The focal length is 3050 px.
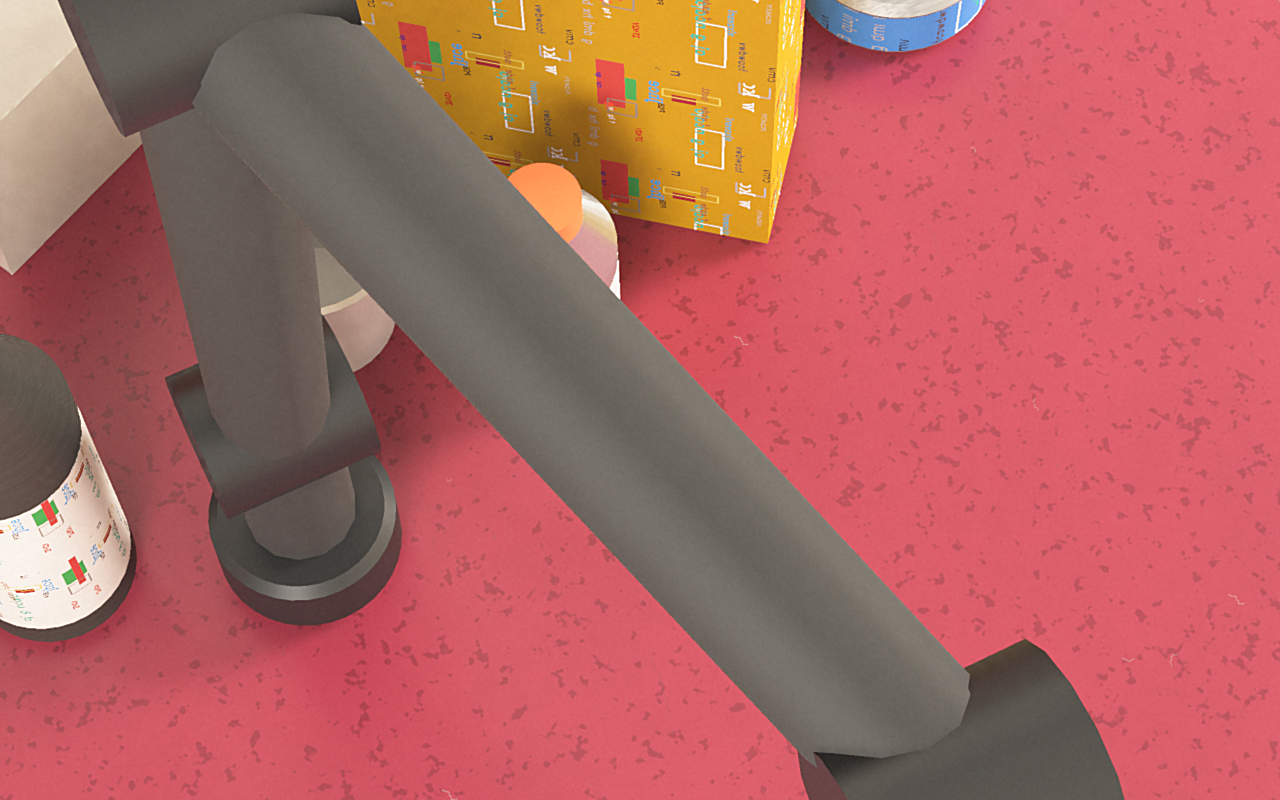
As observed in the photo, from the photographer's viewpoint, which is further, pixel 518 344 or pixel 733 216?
pixel 733 216

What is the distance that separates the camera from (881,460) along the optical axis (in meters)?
1.204

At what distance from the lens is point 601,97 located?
45.97 inches

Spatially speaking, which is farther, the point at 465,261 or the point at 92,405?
the point at 92,405

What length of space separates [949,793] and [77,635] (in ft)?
1.844

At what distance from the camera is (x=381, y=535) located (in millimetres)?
1157

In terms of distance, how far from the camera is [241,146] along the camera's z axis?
0.695 meters

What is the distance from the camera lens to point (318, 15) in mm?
689

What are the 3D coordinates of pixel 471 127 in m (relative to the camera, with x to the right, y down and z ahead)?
(-0.067, -0.108, 1.212)

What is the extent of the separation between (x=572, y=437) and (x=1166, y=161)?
62.1 cm

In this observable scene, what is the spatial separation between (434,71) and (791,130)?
0.159 metres

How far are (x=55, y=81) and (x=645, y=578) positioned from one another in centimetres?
55.1

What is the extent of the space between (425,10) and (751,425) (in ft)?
0.694

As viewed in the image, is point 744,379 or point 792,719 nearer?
point 792,719

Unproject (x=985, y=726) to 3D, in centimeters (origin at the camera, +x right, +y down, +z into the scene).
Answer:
(7.9, 7.5, 70.0)

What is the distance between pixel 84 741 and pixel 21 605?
0.059m

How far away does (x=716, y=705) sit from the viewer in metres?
1.162

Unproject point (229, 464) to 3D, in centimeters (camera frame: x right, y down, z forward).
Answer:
(-14.2, 2.2, 105.5)

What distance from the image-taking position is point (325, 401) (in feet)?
3.422

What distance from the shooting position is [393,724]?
1.161 metres

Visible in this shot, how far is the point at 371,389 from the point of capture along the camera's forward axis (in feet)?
4.003
